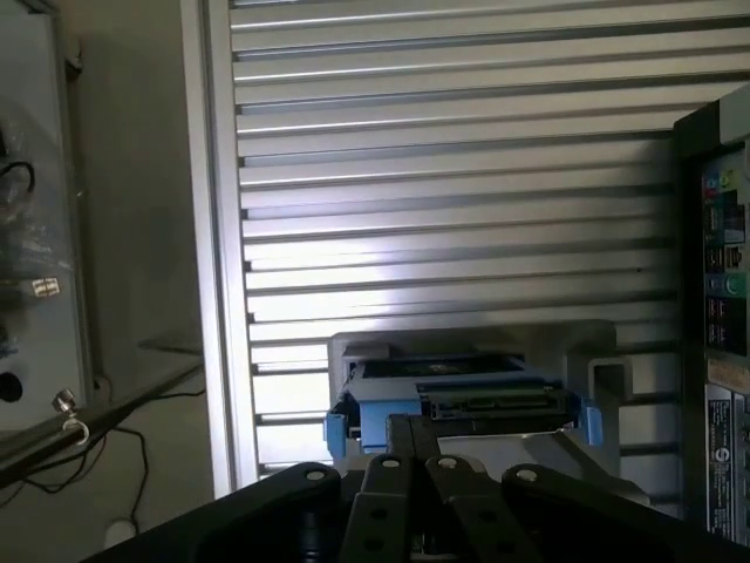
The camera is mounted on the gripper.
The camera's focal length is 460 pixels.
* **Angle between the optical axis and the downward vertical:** 2 degrees
